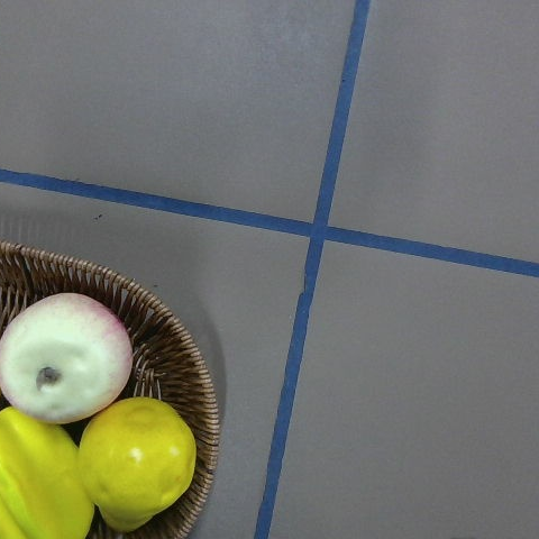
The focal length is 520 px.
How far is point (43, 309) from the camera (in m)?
0.313
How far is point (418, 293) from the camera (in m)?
0.371
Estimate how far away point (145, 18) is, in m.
0.372
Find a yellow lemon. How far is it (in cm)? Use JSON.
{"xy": [138, 449], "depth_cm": 30.1}
